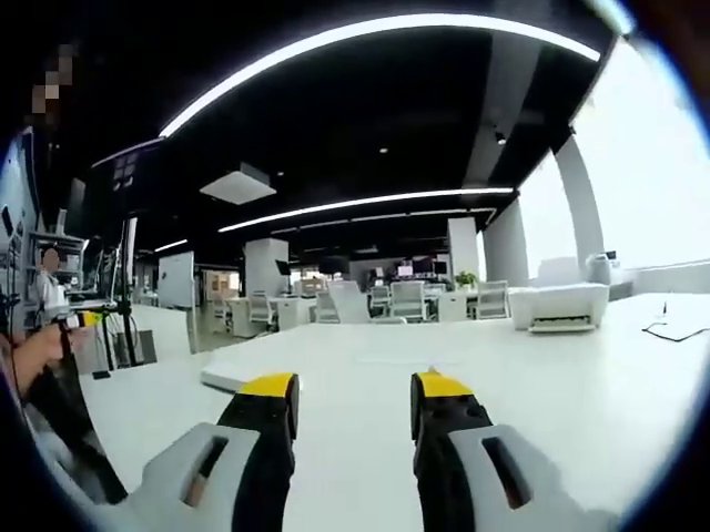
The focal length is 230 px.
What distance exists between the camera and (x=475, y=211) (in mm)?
5106

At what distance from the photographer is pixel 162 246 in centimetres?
448.6

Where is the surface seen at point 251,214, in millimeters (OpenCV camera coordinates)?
(-2274, -1211, 4723)

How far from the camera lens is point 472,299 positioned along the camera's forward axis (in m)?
2.993

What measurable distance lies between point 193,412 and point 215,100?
2.213 m

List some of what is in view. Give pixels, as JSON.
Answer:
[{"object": "printer", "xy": [561, 304]}]

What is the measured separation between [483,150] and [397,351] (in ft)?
10.921

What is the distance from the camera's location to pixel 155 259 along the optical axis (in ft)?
14.611

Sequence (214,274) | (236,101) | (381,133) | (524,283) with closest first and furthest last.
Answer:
(236,101) → (381,133) → (524,283) → (214,274)

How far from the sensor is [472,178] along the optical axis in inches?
144.32

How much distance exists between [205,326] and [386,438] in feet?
18.532

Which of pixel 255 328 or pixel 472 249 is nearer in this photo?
pixel 255 328

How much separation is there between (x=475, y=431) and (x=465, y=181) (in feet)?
14.948

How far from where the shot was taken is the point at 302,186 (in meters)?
3.967

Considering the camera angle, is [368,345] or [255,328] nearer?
[368,345]

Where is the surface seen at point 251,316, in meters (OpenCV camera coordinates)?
(-1.807, 0.831, 3.774)

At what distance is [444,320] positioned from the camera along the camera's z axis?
292.7 centimetres

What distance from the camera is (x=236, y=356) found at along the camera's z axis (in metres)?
0.603
